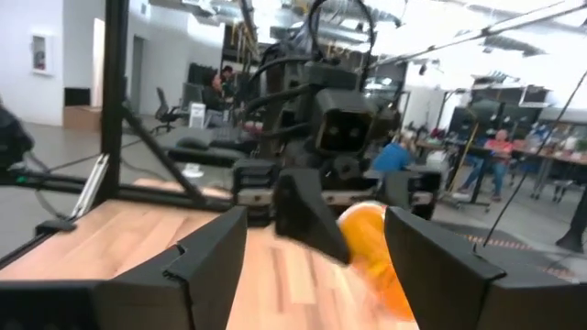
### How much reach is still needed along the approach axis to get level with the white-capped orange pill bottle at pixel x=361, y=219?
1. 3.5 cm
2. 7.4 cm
2

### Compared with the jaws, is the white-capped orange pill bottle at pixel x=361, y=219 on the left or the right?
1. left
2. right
2

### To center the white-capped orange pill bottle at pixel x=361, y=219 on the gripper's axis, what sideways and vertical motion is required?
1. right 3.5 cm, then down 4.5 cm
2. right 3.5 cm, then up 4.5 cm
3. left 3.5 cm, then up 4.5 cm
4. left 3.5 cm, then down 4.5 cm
1

